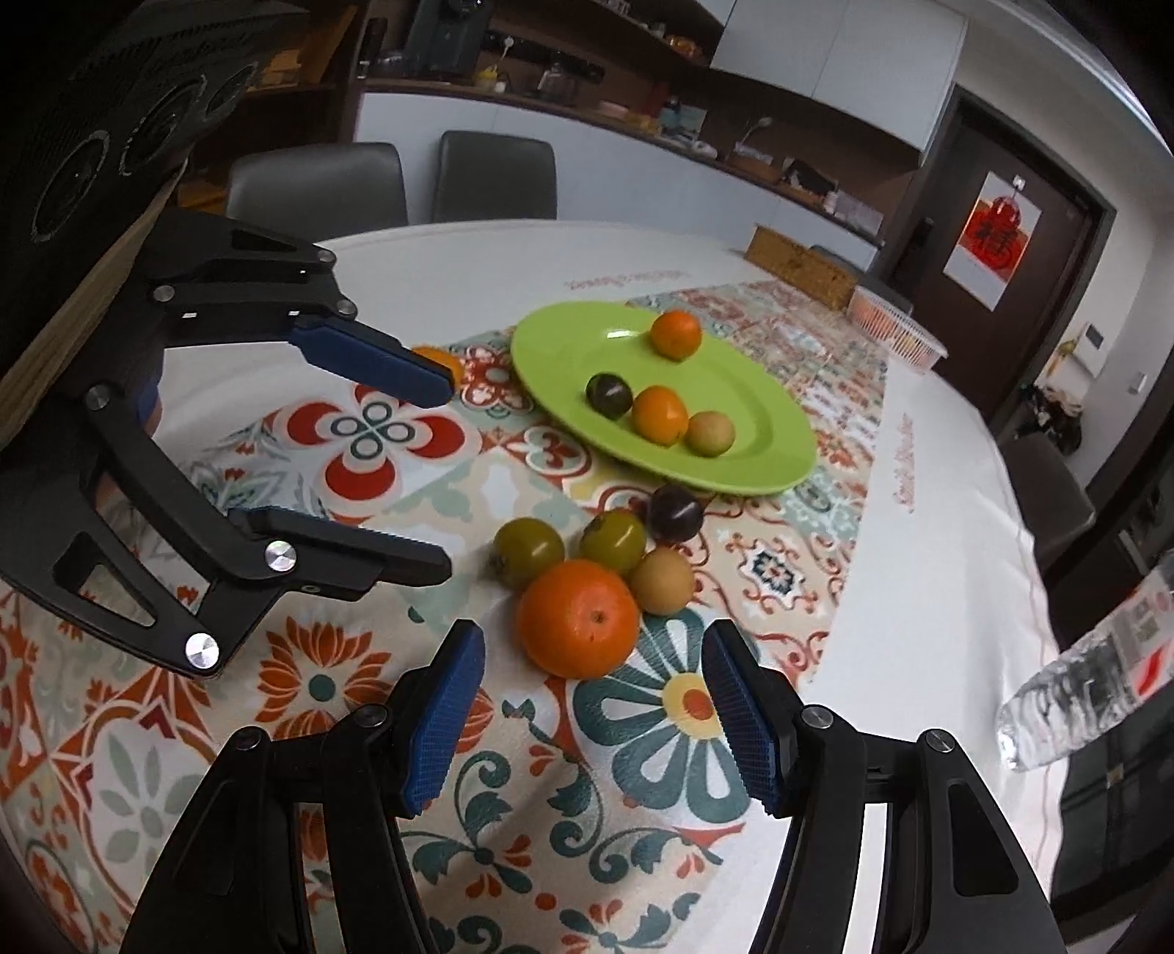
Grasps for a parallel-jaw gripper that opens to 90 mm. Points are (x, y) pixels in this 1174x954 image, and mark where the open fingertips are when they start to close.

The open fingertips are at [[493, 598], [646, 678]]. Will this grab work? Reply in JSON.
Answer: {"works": true}

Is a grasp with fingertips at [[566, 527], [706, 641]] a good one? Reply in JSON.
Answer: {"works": false, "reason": "misses"}

